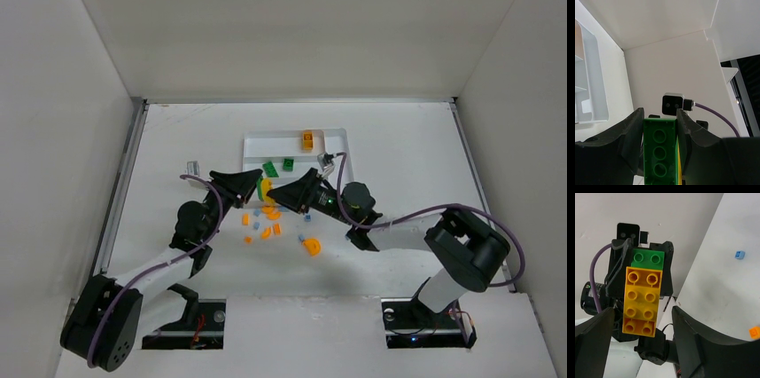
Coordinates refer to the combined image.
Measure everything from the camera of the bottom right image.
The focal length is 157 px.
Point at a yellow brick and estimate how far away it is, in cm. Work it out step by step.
Position in the image: (642, 300)
Opposite edges: (637, 334), (644, 269)
Size in pixels = √((644 - 637)² + (334 - 269)²) = 65 px
Actual size ≈ 6.3 cm
Distance from the camera = focal length · actual size / size in pixels = 157 · 6.3 / 65 = 15.2 cm
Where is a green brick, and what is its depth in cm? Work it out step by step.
Position in the image: (648, 258)
Opposite edges: (633, 257), (663, 261)
Size in pixels = √((663 - 633)² + (261 - 257)²) = 30 px
Actual size ≈ 2.8 cm
Distance from the camera = focal length · actual size / size in pixels = 157 · 2.8 / 30 = 14.7 cm
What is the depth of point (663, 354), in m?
0.413
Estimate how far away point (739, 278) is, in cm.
33.6
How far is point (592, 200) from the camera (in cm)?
54.7
